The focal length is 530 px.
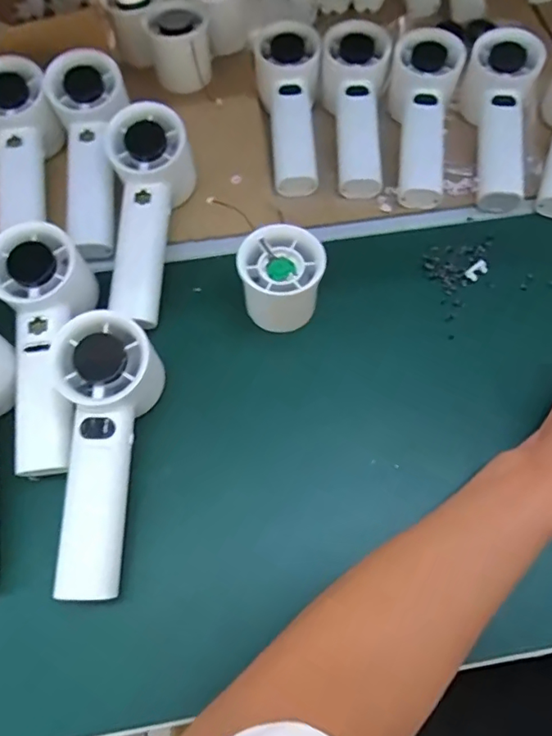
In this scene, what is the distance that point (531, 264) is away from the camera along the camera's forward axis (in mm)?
403

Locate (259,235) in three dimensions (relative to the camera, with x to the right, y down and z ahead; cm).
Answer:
(-1.1, -8.9, 35.5)

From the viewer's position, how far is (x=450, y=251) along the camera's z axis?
0.412 metres

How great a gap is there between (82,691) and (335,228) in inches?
13.73

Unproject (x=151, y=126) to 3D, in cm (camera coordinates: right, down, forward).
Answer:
(-8.9, -17.1, 37.3)

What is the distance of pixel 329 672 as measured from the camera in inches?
9.37

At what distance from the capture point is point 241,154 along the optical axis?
0.444 metres

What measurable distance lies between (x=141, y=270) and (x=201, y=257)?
0.166ft

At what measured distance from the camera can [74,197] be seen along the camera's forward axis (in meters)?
0.394

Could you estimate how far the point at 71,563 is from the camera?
0.286m

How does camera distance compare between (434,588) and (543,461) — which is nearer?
(434,588)

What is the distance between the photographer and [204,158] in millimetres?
442

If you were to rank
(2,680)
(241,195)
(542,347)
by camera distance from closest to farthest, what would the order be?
(2,680)
(542,347)
(241,195)

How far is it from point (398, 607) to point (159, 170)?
316 mm

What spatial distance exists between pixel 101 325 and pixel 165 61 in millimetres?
273

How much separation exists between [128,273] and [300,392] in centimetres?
14.7

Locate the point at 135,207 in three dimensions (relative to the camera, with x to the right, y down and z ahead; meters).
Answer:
(-0.101, -0.115, 0.377)

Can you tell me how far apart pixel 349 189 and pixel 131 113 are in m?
0.172

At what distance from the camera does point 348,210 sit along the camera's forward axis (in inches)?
16.88

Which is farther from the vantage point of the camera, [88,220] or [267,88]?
[267,88]

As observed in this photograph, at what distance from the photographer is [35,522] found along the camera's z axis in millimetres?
318

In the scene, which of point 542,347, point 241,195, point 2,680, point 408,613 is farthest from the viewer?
point 241,195

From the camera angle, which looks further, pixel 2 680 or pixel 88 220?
pixel 88 220
